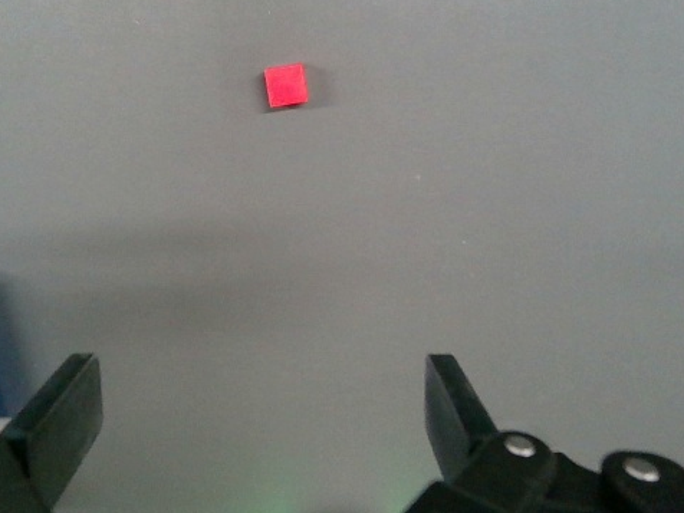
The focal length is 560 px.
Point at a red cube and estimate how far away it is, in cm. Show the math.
Location: (286, 82)
Endpoints: (283, 65), (290, 105)
Apparent span = √((290 - 283)² + (105 - 65)²) = 41 px
True span ≈ 3.8 cm
Distance = focal length · true span / apparent span = 560 · 3.8 / 41 = 51.9 cm
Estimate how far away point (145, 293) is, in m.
0.605
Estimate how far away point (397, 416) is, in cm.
62.5
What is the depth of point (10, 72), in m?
0.561
